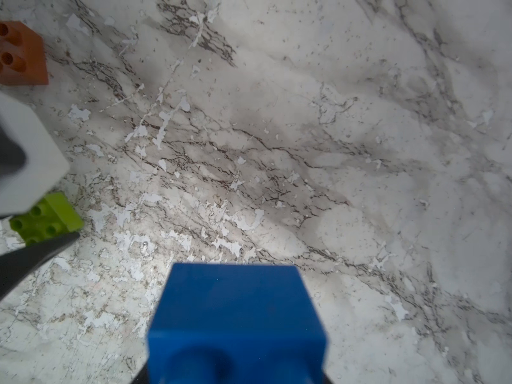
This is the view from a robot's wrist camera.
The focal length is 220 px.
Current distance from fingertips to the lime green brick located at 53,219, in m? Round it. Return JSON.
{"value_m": 0.14}
